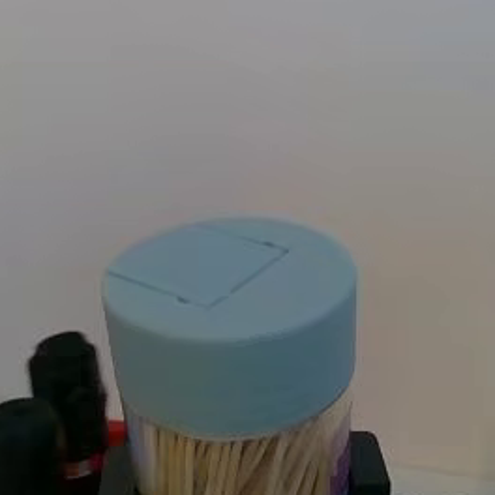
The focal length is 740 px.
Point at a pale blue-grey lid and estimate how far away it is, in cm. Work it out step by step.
Location: (231, 312)
Endpoints: (107, 328), (355, 328)
Apparent size = 355 − 107 = 248 px
Real size ≈ 4.2 cm
Depth = focal length × real size ÷ apparent size = 740 × 4.2 ÷ 248 = 12.5 cm
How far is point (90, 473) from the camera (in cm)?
41.6
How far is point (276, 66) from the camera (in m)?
0.469
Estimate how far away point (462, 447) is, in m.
0.519
